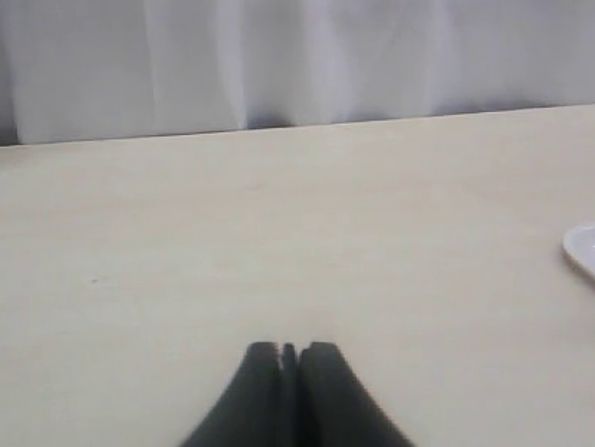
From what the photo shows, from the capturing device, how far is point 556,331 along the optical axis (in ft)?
1.35

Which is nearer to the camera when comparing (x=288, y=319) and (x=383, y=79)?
(x=288, y=319)

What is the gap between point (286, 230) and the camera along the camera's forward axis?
1.729 feet

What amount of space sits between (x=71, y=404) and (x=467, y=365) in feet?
0.71

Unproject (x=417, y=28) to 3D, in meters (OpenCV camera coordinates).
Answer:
(0.111, -0.181, 0.659)

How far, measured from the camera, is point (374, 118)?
703 mm

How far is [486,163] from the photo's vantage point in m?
0.61

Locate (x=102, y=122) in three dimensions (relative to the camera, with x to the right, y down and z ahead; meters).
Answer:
(-0.186, -0.096, 0.682)

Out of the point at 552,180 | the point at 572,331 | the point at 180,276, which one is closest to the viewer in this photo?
the point at 572,331

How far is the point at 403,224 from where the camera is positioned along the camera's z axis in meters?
0.53

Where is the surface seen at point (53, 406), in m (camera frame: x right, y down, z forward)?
(-0.132, 0.099, 0.385)

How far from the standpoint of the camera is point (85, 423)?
37.2cm

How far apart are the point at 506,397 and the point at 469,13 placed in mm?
410

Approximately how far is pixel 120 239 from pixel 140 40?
20.8 cm

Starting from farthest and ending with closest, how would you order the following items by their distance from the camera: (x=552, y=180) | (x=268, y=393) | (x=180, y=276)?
(x=552, y=180) > (x=180, y=276) > (x=268, y=393)

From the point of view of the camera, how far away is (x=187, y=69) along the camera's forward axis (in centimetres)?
65.9

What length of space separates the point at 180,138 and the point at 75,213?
0.15 meters

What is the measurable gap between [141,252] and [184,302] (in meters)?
0.07

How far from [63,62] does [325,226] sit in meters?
0.30

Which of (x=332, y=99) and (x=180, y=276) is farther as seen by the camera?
(x=332, y=99)

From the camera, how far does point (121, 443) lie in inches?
14.05

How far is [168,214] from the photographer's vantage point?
55.9 cm

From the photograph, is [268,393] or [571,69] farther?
[571,69]
